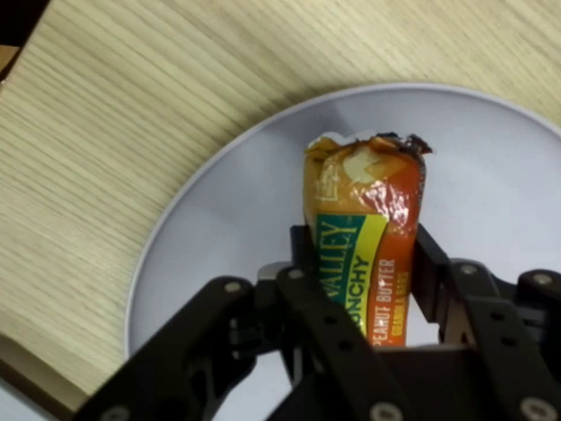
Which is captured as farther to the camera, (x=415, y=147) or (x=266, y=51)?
(x=266, y=51)

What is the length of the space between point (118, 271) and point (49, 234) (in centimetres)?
3.7

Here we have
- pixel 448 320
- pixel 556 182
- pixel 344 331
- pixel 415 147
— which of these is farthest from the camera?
pixel 556 182

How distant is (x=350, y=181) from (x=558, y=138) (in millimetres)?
120

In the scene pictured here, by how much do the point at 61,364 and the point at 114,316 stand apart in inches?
1.66

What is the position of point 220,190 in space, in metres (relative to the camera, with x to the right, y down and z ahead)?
(-0.028, -0.009, 0.199)

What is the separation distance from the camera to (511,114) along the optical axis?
0.192 metres

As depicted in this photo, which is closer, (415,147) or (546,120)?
(415,147)

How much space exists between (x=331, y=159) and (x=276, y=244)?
0.268 feet

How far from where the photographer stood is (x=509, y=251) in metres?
0.224

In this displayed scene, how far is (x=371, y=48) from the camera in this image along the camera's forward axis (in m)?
0.192

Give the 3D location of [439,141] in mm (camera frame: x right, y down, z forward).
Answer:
(75, -32, 201)

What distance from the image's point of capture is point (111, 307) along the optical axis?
0.223 meters

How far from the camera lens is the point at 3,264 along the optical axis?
213mm

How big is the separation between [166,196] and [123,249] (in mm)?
36

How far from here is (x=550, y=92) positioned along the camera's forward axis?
0.203m

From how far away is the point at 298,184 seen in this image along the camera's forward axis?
20.5cm

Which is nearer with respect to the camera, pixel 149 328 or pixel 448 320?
pixel 448 320

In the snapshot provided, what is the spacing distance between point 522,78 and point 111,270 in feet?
0.723

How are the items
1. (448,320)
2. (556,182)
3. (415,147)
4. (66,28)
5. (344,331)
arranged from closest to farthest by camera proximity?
(344,331), (448,320), (415,147), (66,28), (556,182)

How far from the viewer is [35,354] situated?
0.752ft

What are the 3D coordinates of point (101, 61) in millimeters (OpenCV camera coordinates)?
(-78, -65, 186)

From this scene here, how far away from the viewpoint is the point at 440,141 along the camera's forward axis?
0.201 metres
